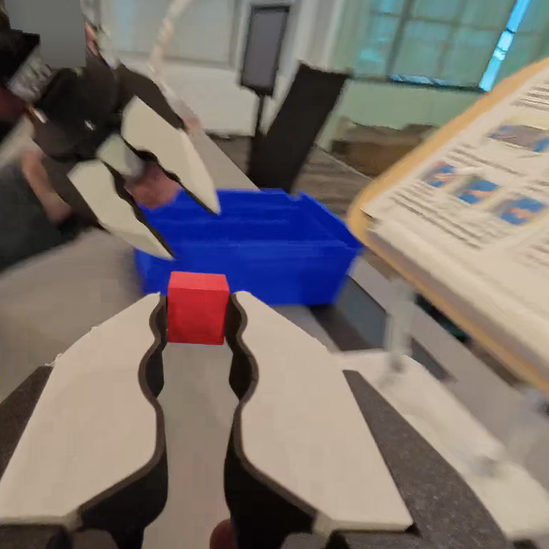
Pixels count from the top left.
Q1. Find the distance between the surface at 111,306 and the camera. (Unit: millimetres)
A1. roughly 491 millimeters

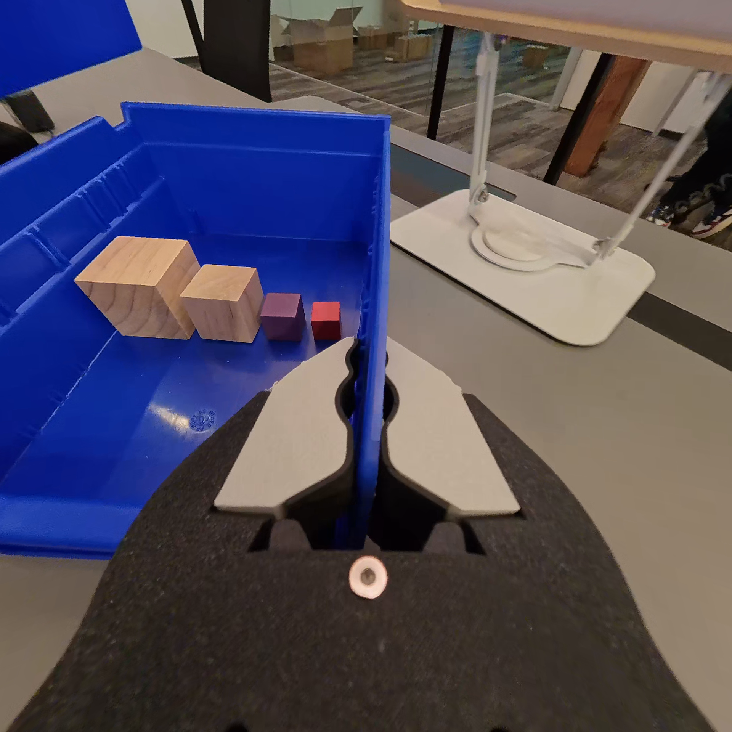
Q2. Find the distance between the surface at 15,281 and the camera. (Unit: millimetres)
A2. roughly 168 millimeters

